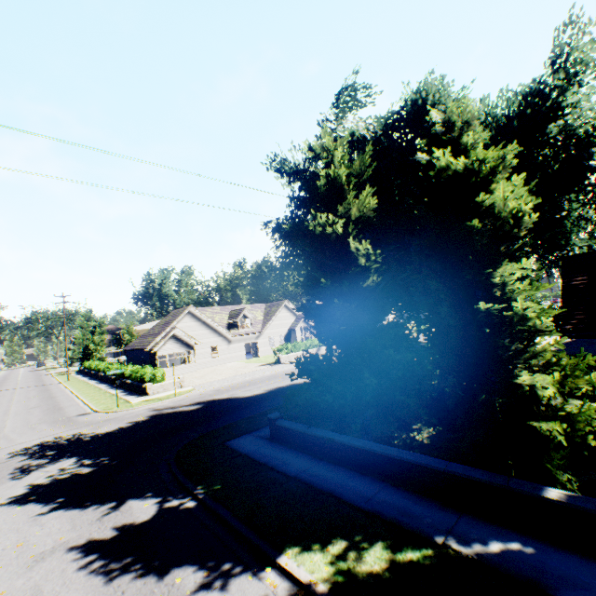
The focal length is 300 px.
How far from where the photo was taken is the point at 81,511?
805cm

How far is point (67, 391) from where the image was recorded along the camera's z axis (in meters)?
31.3

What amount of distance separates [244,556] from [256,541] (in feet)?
1.03

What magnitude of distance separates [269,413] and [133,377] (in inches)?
719

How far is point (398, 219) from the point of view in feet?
39.5

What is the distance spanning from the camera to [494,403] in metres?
6.29

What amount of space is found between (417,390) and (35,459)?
15.4 meters

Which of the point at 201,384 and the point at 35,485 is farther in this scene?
the point at 201,384

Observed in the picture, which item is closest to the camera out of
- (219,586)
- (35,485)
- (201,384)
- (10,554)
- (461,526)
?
(219,586)

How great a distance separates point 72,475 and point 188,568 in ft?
24.7

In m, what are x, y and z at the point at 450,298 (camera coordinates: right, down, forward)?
(3.63, 0.01, 7.11)

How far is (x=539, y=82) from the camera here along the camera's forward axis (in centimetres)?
927

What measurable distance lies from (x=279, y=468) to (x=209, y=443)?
3966mm

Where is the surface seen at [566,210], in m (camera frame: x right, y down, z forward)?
(10.78, -3.49, 11.95)

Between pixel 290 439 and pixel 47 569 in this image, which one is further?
pixel 290 439

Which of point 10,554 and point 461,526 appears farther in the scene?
point 10,554

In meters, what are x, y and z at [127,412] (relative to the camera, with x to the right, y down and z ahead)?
(-10.72, 7.15, 18.69)

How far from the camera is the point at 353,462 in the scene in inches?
332

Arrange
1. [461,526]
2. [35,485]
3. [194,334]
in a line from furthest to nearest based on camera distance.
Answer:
[194,334] → [35,485] → [461,526]

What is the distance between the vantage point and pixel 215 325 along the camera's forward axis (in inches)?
1496

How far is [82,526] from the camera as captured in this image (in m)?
7.38

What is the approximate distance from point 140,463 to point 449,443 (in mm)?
10232

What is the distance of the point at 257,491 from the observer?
25.6 ft
